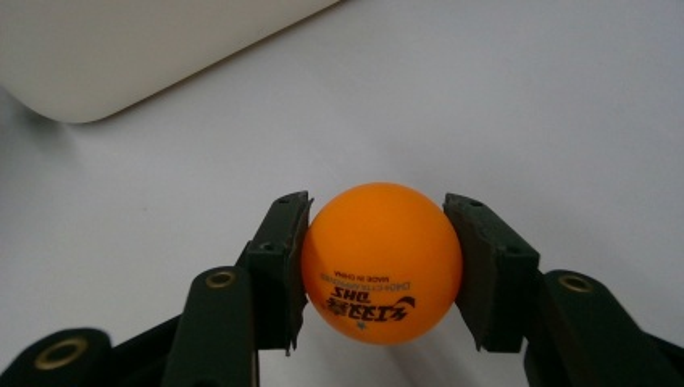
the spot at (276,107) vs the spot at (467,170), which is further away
The spot at (276,107).

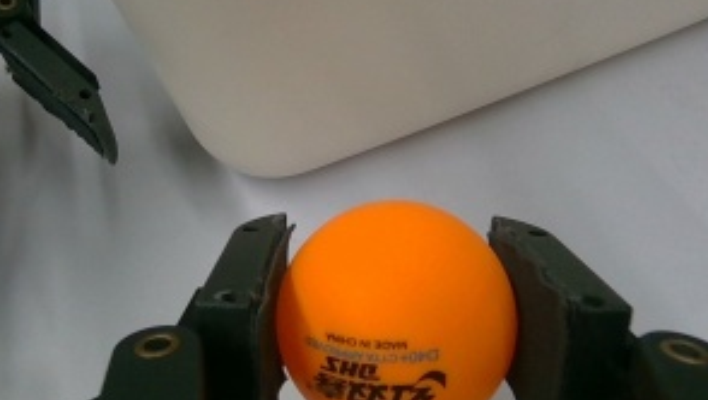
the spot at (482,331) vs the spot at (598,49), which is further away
The spot at (598,49).

